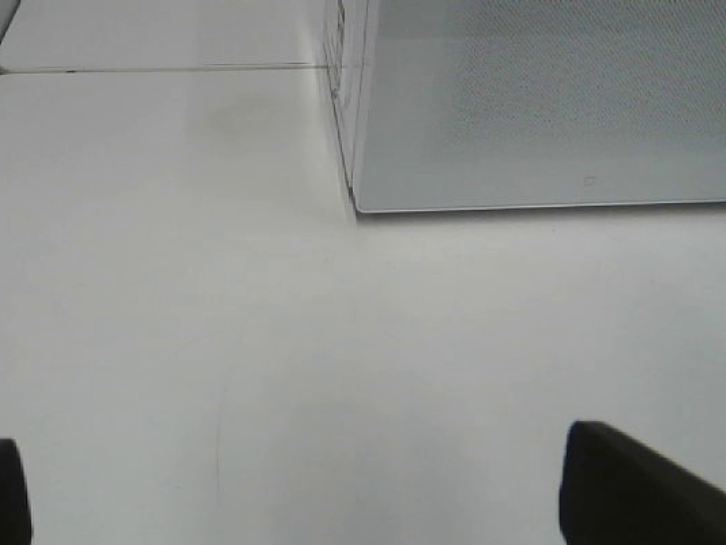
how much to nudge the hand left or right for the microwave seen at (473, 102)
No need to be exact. right: 129 mm
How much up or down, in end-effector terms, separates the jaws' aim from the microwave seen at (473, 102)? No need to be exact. up: 34 mm
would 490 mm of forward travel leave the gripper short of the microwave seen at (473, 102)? no
